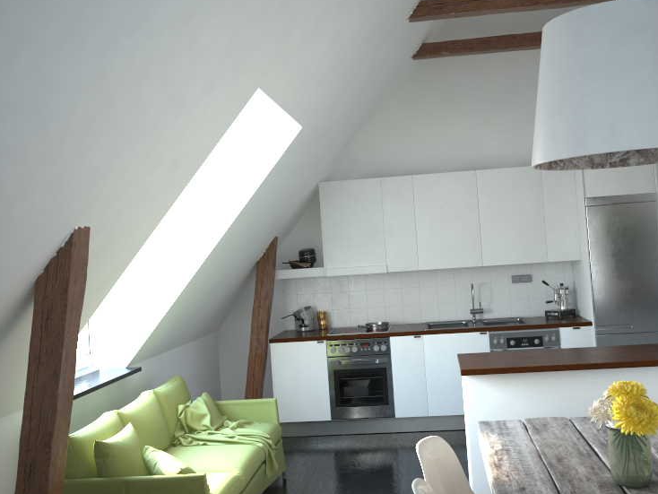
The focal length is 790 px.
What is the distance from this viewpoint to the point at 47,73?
7.86 feet

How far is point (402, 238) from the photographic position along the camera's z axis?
7.54 m

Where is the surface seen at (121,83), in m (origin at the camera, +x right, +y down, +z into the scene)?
(-0.75, -0.59, 2.84)

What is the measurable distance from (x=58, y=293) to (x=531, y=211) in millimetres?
5070

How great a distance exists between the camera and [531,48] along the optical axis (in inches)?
295

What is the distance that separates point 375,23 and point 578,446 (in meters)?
3.23

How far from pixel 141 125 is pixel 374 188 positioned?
177 inches

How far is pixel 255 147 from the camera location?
18.6 ft

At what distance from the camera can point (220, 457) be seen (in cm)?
504

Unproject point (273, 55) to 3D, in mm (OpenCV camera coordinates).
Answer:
(-284, -989, 4067)

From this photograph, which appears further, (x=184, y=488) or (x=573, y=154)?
(x=184, y=488)

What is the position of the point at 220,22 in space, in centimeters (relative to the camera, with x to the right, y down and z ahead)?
(-45, -92, 323)

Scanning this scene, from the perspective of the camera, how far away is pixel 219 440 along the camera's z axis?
549 cm

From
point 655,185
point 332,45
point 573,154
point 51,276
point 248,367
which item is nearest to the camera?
point 573,154

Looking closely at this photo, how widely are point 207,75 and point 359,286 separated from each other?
188 inches

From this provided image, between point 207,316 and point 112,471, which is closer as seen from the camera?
point 112,471

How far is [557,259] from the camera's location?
7353mm

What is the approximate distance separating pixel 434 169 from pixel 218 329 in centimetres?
274

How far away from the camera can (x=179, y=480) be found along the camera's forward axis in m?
4.09

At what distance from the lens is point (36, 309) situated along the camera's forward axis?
11.0 feet

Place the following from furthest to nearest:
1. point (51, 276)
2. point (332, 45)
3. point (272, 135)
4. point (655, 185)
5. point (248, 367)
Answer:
point (248, 367), point (655, 185), point (272, 135), point (332, 45), point (51, 276)

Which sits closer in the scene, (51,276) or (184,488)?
(51,276)

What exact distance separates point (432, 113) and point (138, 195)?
478cm
